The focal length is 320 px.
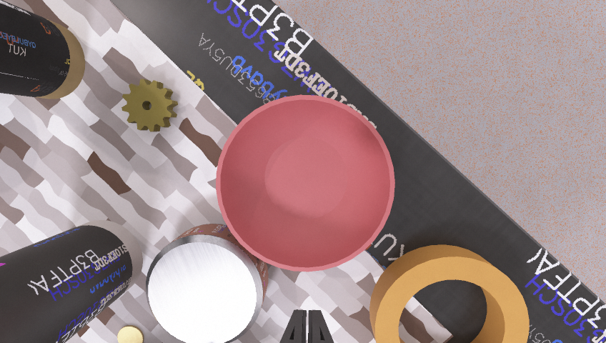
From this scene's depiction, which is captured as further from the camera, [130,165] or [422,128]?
[422,128]

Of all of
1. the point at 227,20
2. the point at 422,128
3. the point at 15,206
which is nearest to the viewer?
the point at 227,20

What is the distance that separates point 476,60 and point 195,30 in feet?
3.630

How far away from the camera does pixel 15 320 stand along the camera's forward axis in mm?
152

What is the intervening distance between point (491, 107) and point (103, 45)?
117.4cm

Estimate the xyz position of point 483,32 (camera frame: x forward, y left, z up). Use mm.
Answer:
(1062, -604, 468)

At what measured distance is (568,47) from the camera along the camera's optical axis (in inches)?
41.64

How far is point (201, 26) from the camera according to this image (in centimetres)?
23.5

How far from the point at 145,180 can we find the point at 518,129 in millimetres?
1221

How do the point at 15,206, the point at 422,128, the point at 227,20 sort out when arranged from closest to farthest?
the point at 227,20 → the point at 15,206 → the point at 422,128

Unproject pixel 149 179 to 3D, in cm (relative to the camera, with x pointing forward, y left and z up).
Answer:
(25.0, 12.1, -0.6)

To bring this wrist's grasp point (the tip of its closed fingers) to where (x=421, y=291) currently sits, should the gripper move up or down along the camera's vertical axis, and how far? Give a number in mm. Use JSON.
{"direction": "down", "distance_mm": 30}

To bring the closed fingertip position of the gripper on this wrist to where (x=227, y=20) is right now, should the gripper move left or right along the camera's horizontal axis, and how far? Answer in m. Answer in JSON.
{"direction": "left", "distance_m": 0.057}

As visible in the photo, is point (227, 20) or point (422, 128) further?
point (422, 128)

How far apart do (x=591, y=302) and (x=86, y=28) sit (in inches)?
17.37

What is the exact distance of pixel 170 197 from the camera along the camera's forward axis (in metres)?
0.251

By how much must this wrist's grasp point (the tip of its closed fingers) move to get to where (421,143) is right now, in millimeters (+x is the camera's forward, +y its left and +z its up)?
(99, -87, 87)

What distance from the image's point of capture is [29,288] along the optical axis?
16.5 centimetres

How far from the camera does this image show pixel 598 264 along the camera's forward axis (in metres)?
1.144

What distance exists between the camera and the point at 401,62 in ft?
3.557

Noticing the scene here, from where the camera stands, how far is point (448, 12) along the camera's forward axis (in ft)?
3.472

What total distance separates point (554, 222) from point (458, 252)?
119.8 cm

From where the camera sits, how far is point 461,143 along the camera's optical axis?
1109mm

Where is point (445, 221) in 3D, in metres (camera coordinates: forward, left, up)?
(0.246, -0.110, -0.039)

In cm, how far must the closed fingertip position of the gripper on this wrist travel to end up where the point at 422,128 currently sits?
107.6

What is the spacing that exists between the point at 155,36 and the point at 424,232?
9.99 inches
